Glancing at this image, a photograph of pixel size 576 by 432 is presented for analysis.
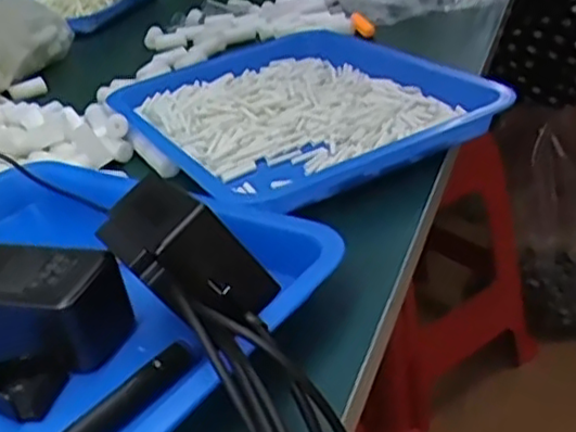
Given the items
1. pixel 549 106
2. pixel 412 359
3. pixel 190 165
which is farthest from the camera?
pixel 549 106

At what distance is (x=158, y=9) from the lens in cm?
115.7

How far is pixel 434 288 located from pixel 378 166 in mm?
1126

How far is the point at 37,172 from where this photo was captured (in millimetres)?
575

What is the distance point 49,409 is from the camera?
37.4cm

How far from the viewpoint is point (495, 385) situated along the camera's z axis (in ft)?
4.51

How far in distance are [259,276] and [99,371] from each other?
0.351ft

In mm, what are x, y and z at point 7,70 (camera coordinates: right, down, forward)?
(-322, -167, 826)

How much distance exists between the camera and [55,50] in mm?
936

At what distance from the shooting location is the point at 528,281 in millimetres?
1482

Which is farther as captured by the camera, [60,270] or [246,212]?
[246,212]

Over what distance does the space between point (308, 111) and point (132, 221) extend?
0.29m

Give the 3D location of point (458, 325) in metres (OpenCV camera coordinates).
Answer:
(0.317, 0.203, 1.354)

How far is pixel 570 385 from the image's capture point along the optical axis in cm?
140.0

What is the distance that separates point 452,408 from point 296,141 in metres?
0.88

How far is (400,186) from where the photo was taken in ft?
2.06

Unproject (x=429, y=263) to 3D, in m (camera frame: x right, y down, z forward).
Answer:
(0.309, 0.103, 1.592)

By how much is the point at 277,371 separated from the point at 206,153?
0.30 metres

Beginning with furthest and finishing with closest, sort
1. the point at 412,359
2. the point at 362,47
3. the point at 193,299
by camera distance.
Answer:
the point at 412,359 → the point at 362,47 → the point at 193,299

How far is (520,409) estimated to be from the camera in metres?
1.35

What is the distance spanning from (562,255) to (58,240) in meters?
1.17

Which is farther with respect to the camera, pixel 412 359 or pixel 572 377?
pixel 572 377

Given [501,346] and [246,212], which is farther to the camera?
[501,346]
